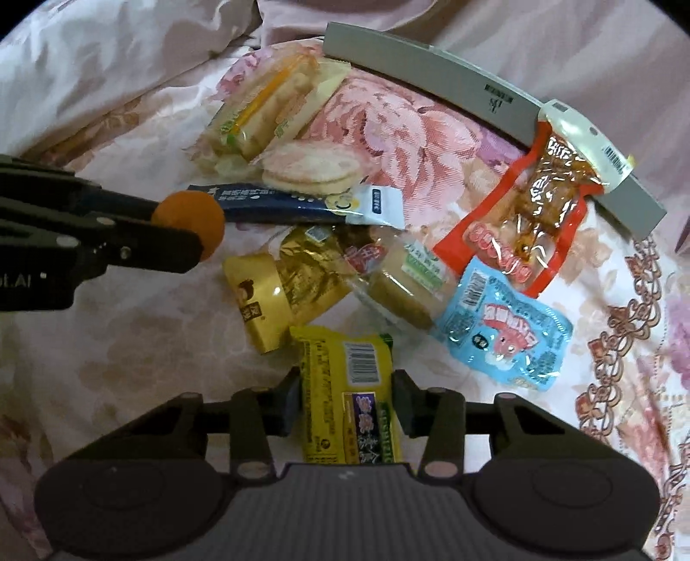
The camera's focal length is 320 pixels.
- depth of the small cake packet at (406, 285)
Options: 6.7 inches | 12.2 inches
- 6.7 inches
- depth of the yellow snack packet at (345, 389)
Options: 5.2 inches | 8.1 inches | 3.3 inches
- 5.2 inches
- depth of the red packet at (531, 216)
Options: 3.5 inches | 15.2 inches | 31.7 inches | 7.3 inches
- 7.3 inches
- depth of the gold packet at (285, 281)
Options: 7.3 inches | 3.5 inches | 1.7 inches | 15.1 inches
- 7.3 inches
- depth of the spot at (207, 189)
Options: 8.5 inches | 1.7 inches | 2.9 inches | 4.9 inches
- 8.5 inches
- depth of the round cracker packet at (311, 171)
Options: 17.1 inches | 11.4 inches | 7.7 inches
- 7.7 inches
